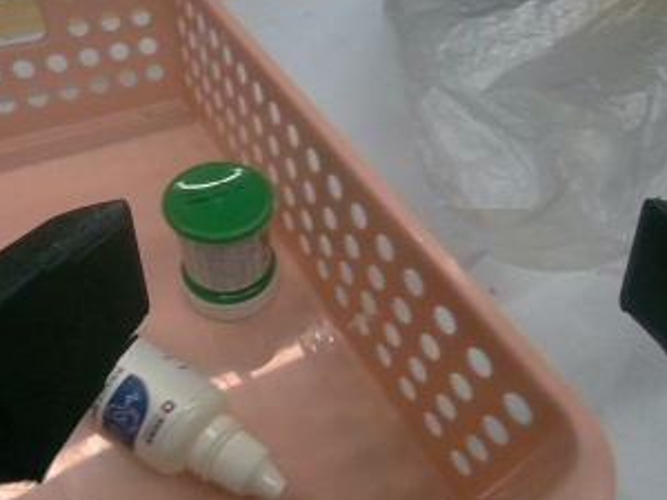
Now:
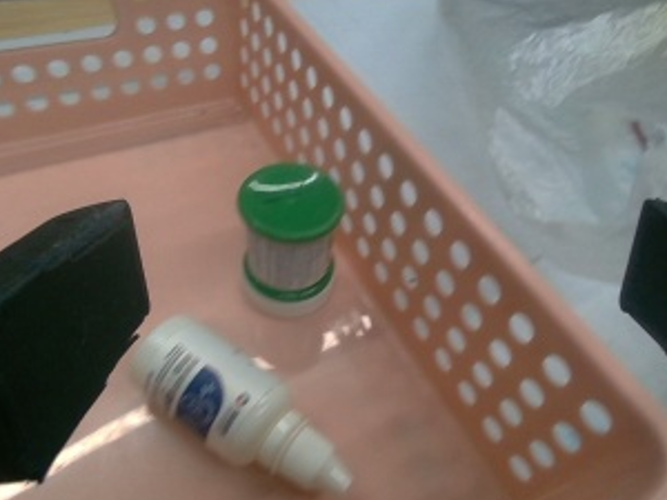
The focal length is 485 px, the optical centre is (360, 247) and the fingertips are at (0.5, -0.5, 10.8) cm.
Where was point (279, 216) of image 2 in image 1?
[205, 216]
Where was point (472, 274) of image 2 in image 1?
[397, 267]
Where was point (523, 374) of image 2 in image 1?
[452, 367]
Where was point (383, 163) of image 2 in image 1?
[311, 158]
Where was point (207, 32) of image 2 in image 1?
[145, 32]
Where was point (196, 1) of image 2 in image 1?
[129, 0]
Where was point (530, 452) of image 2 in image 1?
[466, 445]
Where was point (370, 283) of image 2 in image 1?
[314, 280]
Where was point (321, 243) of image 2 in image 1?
[251, 242]
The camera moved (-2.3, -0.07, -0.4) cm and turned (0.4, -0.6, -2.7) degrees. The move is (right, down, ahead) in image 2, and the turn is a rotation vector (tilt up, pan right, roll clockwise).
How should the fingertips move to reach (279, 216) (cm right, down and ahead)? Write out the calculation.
In image 1: (205, 216)
Lens distortion: small
With the camera's turn undone = (205, 216) rotated by (-0.4, 0.6, 2.7) degrees = (212, 212)
Parallax in x = 212 - 279 = -67 px
Pixels from centre = 212 - 360 = -148 px
Depth = (focal length * move right - pixels from centre * move ahead) / parallax = (485 * (-2.3) - (-148) * (-0.4)) / (-67) = (-1115.5 - 59.2) / (-67) = -1174.7 / (-67) = 17.5 cm
Right of the camera = (x - centre x) * depth / focal length = (279 - 360) * 17.5 / 485 = -2.9 cm
Down from the camera = (y - centre y) * depth / focal length = (216 - 247) * 17.5 / 485 = -1.1 cm
From the fingertips = (right, down, depth) - fingertips = (-2.9, -1.1, 17.5) - (0.5, -0.5, 10.8) = (-3.4, -0.6, 6.7) cm
Between the fingers? no
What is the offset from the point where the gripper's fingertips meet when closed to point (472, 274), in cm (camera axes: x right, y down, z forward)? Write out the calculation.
In image 1: (397, 267)
Lens distortion: small
With the camera's turn undone = (397, 267) rotated by (-0.4, 0.6, 2.7) degrees = (401, 272)
Parallax in x = 401 - 472 = -71 px
Pixels from centre = 401 - 360 = 41 px
Depth = (focal length * move right - pixels from centre * move ahead) / parallax = (485 * (-2.3) - 41 * (-0.4)) / (-71) = (-1115.5 - (-16.4)) / (-71) = -1099.1 / (-71) = 15.5 cm
Right of the camera = (x - centre x) * depth / focal length = (472 - 360) * 15.5 / 485 = 3.6 cm
Down from the camera = (y - centre y) * depth / focal length = (274 - 247) * 15.5 / 485 = 0.9 cm
From the fingertips = (right, down, depth) - fingertips = (3.6, 0.9, 15.5) - (0.5, -0.5, 10.8) = (3.1, 1.4, 4.7) cm
Between the fingers? no
